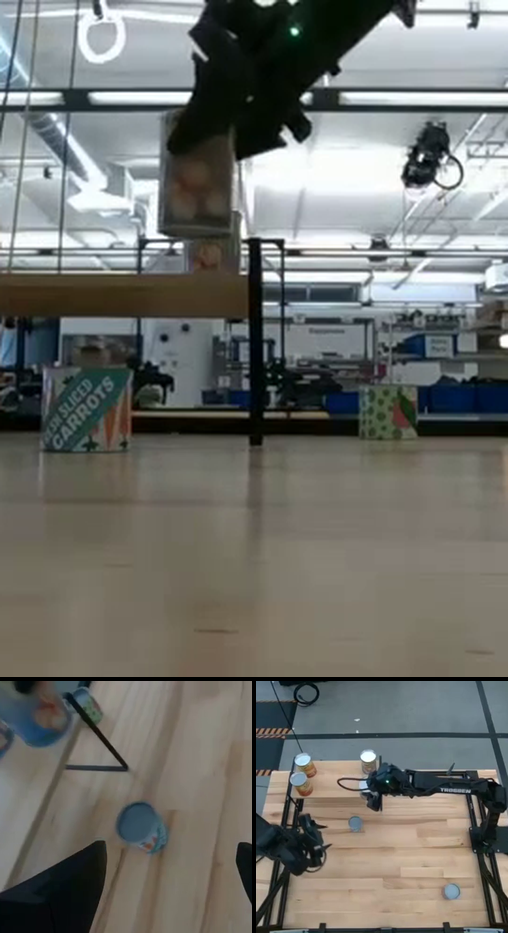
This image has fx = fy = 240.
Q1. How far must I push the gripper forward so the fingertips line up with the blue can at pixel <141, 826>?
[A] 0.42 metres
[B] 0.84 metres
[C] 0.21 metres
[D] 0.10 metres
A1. C

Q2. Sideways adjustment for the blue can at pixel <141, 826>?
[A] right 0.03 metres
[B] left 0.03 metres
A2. B

